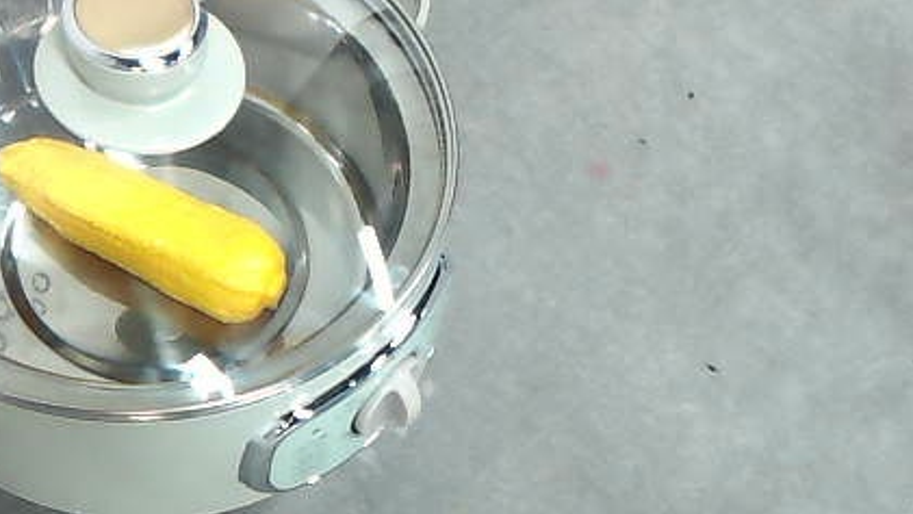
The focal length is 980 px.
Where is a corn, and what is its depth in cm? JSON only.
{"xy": [146, 226], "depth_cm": 39.9}
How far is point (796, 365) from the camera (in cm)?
54.1
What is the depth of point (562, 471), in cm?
49.3
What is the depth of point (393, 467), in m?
0.479
